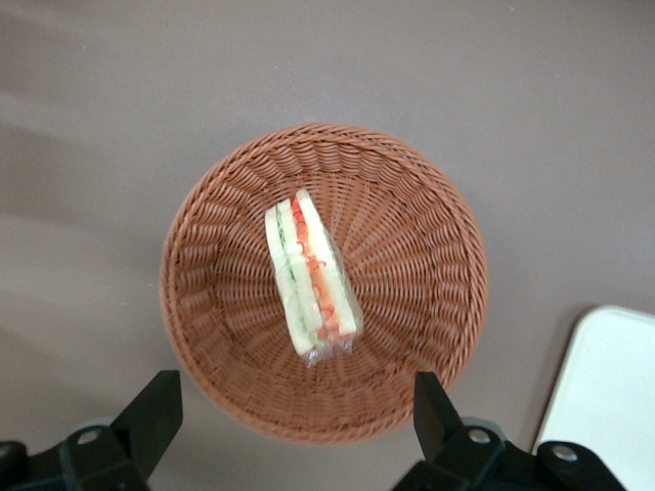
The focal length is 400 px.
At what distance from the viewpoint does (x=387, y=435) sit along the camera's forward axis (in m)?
0.428

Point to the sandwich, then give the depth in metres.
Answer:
[310,276], 0.306 metres

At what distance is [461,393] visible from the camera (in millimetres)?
423

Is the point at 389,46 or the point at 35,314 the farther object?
the point at 35,314

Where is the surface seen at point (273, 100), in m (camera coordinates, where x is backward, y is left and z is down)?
(-0.387, 0.055, -0.147)

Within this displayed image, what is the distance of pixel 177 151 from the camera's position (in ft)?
1.284

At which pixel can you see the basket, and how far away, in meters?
(449, 307), 0.378 meters

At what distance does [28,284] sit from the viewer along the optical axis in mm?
405

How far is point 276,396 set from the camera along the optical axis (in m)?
0.391

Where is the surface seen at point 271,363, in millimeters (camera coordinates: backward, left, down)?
(-403, 60, 115)

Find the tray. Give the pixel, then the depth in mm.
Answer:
(609, 399), 423 mm

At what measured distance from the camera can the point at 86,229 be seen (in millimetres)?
399

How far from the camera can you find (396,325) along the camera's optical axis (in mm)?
399

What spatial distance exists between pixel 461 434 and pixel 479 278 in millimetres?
263

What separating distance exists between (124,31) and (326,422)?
422mm

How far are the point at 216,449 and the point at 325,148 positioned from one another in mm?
337

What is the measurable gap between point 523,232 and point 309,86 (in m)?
0.261

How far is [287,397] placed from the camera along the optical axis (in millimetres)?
392

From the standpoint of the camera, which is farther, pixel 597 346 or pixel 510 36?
pixel 597 346

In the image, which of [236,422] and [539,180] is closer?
[539,180]
